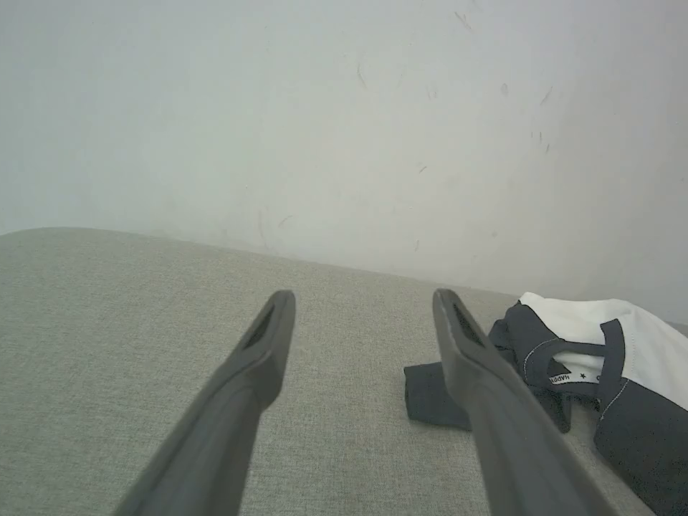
(1) Where along the depth axis is the surface at column 39, row 218, counting from the camera? I need it in meters. A rough figure will do. Tell me briefly.
Solution: About 0.60 m from the camera.
(2) Where along the depth axis is the surface at column 16, row 162, counting from the camera? I need it in meters. A rough figure will do. Tell me briefly.
Solution: About 0.55 m from the camera.
(3) Where along the depth axis is the surface at column 411, row 235, counting from the camera? I need it in meters. A rough figure will do. Tell me briefly.
Solution: About 0.59 m from the camera.
(4) Where along the depth axis is the surface at column 649, row 102, counting from the camera? I need it in meters. A rough figure will do. Tell me briefly.
Solution: About 0.47 m from the camera.
(5) Where along the depth axis is the surface at column 299, row 433, counting from the camera? I need it in meters. A rough figure will do. Tell me briefly.
Solution: About 0.24 m from the camera.
(6) Where along the depth axis is the surface at column 535, row 184, counting from the camera? I need it in meters. A rough figure will do. Tell me briefly.
Solution: About 0.54 m from the camera.
(7) Camera distance of the surface at column 73, row 373? I need it in meters. A rough figure will do. Answer in a sentence.
Solution: The depth is 0.25 m.
(8) Distance from the surface at column 411, row 235 to the surface at column 649, row 102? I need it in meters. A rough figure will do. Tell me briefly.
Solution: About 0.41 m, straight-line.
